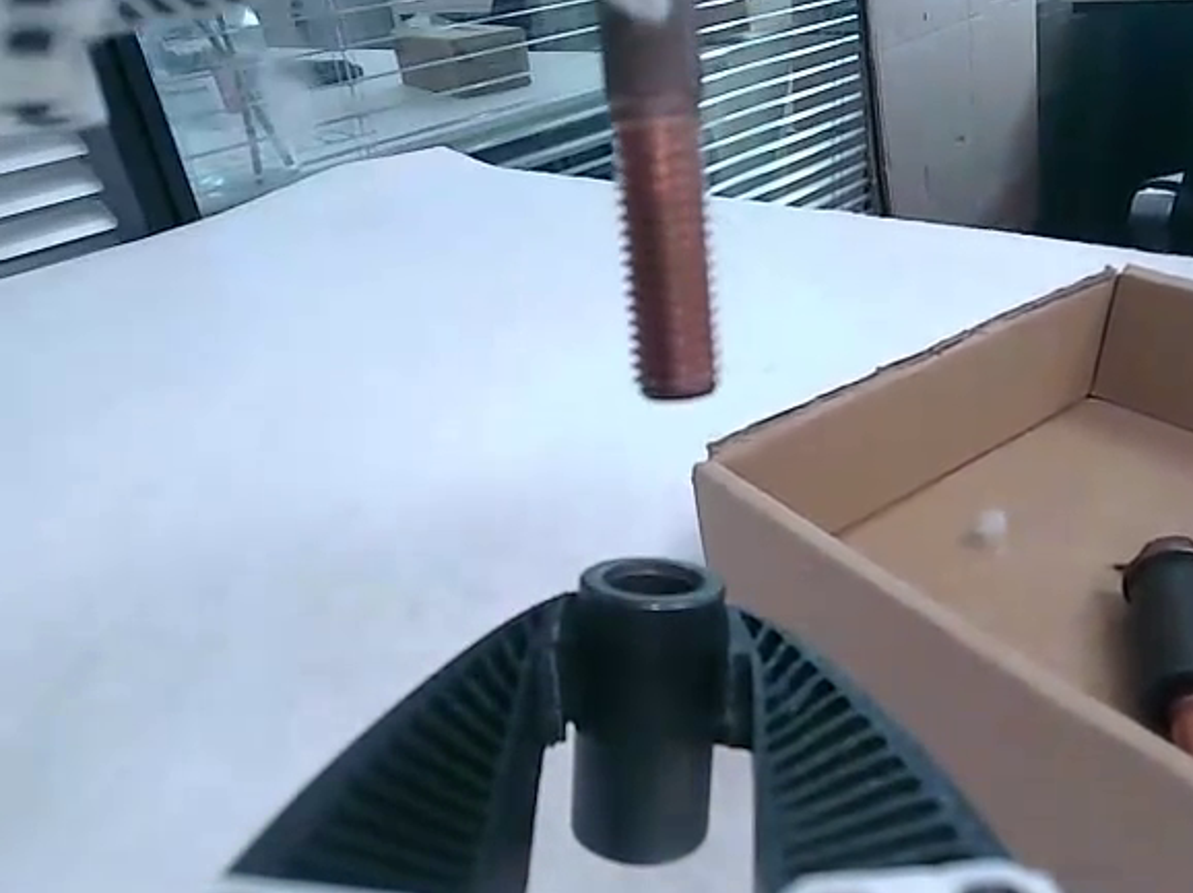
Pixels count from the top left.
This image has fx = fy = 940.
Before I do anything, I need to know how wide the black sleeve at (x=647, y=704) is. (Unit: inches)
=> I'd put it at 0.8 inches.
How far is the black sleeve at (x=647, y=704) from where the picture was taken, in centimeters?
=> Its depth is about 11.6 centimeters.
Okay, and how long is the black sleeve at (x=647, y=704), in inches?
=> 1.6 inches end to end.
